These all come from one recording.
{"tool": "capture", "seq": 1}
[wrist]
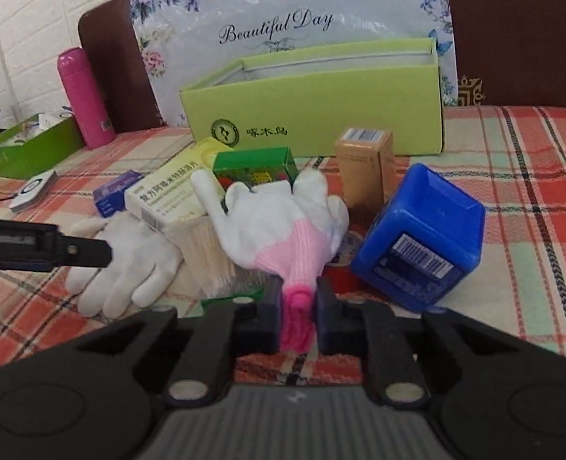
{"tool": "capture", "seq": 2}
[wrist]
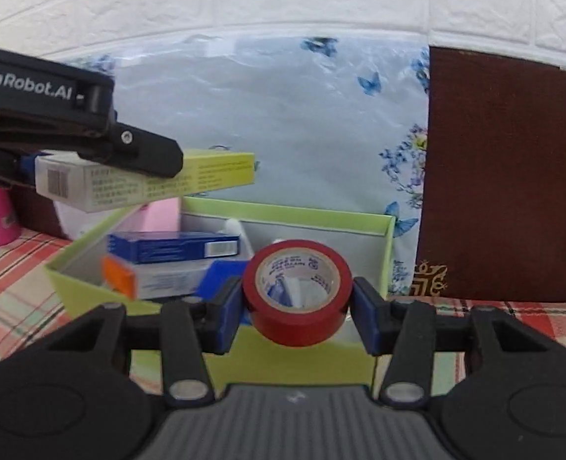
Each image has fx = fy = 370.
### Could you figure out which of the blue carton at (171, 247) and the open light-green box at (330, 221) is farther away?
It's the open light-green box.

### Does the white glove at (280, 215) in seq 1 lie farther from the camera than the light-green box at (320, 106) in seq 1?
No

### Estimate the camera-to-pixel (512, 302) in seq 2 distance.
About 32.6 centimetres from the camera.

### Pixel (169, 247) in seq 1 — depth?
27.9 centimetres or so.

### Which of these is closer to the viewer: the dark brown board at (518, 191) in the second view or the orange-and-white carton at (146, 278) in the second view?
It looks like the orange-and-white carton is nearer.

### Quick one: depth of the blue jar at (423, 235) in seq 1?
That's 16.5 centimetres.

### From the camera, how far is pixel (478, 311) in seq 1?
Somewhere near 18.6 centimetres.

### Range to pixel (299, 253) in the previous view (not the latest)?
Looks like 14.8 centimetres.

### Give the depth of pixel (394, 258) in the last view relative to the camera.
Pixel (394, 258) in the last view sits about 34.7 centimetres away.

